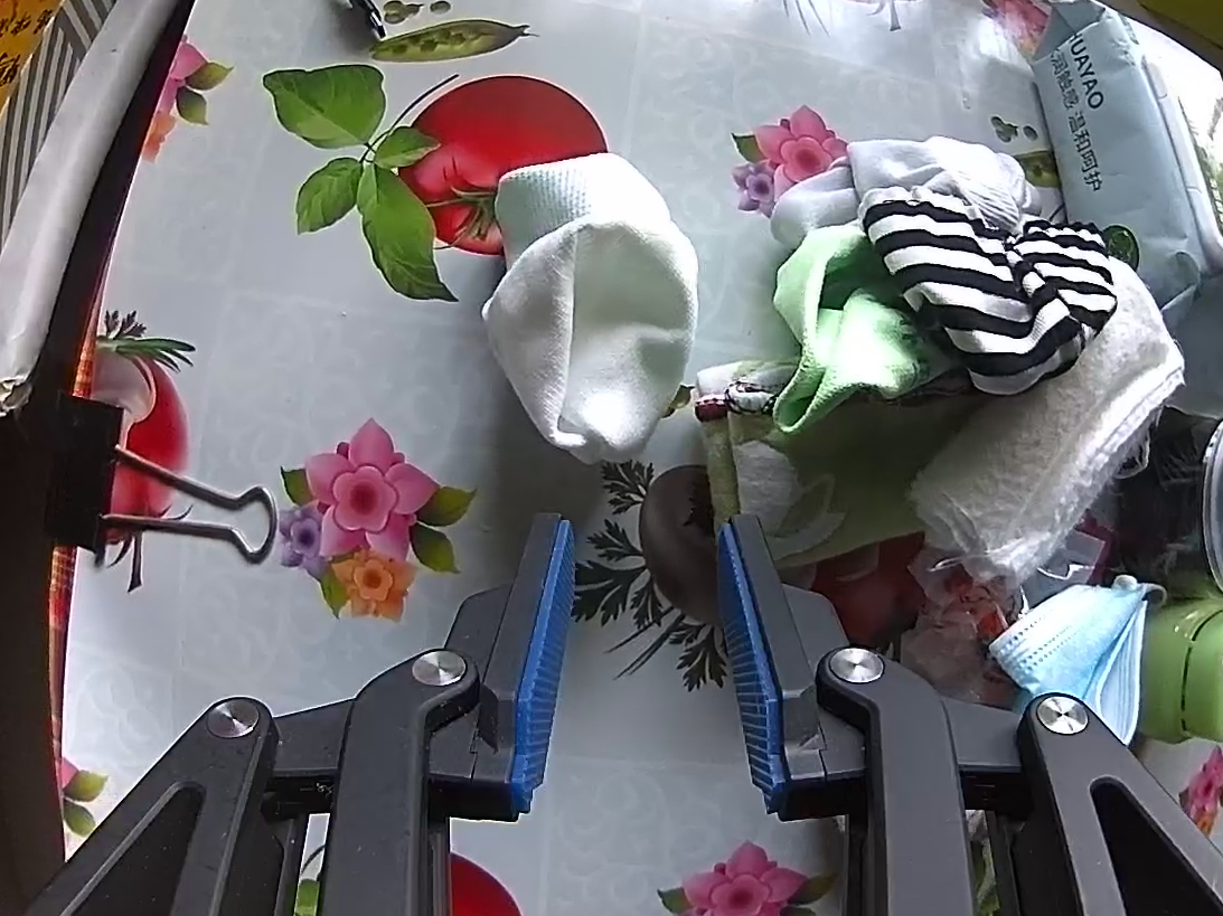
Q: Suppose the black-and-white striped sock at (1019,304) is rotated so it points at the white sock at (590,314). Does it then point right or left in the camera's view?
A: left
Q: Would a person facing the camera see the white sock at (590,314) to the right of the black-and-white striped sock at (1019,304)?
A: yes
